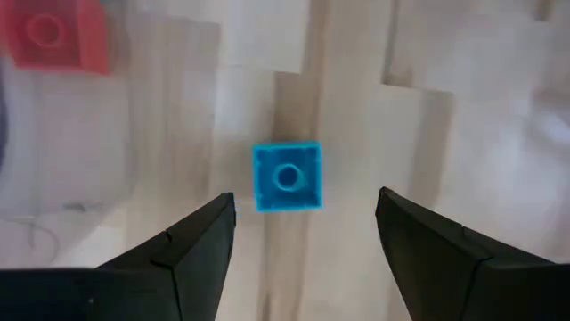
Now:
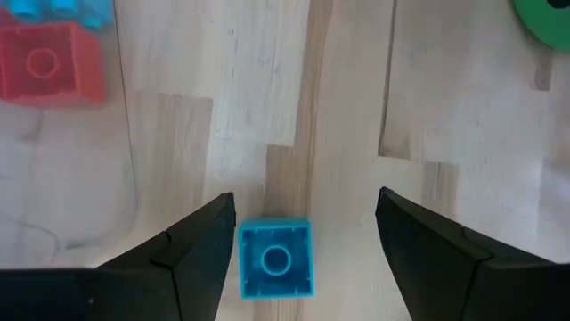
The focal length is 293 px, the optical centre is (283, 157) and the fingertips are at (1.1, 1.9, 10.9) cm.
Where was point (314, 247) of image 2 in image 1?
[323, 166]
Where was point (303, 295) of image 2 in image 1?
[311, 207]
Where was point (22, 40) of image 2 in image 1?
out of view
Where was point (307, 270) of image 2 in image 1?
[316, 185]
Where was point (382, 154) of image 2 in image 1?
[385, 82]
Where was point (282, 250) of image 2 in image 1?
[293, 168]
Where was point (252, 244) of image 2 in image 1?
[265, 163]
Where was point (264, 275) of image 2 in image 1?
[276, 192]
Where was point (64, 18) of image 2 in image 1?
out of view
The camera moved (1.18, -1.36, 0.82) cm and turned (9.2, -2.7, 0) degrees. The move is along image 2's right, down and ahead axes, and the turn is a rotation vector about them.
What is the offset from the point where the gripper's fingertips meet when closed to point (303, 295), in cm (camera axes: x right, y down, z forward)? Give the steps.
Match in image 1: (311, 207)
Lens distortion: small
With the camera's turn undone = (311, 207) rotated by (-9.2, 2.7, 0) degrees = (327, 258)
Parallax in y = 258 - 295 = -37 px
Pixels from centre = 258 - 157 = 101 px
Depth = (focal length * move down - pixels from centre * move ahead) / parallax = (293 * (-1.36) - 101 * 0.82) / (-37) = (-398.48 - 82.82) / (-37) = -481.3 / (-37) = 13.0 cm
Right of the camera = (x - centre x) * depth / focal length = (303 - 283) * 13.0 / 293 = 0.9 cm
Down from the camera = (y - centre y) * depth / focal length = (295 - 157) * 13.0 / 293 = 6.1 cm
Offset = (right, down, depth) - fingertips = (0.9, 6.1, 13.0) - (1.1, 1.9, 10.9) = (-0.2, 4.2, 2.1) cm
Between the fingers? no
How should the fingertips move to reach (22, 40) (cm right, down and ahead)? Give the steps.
Match in image 1: out of view, so can't triangulate
Depth by eye: about 12.7 cm
Right of the camera: about -11.5 cm
Down from the camera: about -5.1 cm
Offset = (right, down, depth) - fingertips = (-11.5, -5.1, 12.7) - (1.1, 1.9, 10.9) = (-12.6, -7.0, 1.8) cm
Between the fingers? no
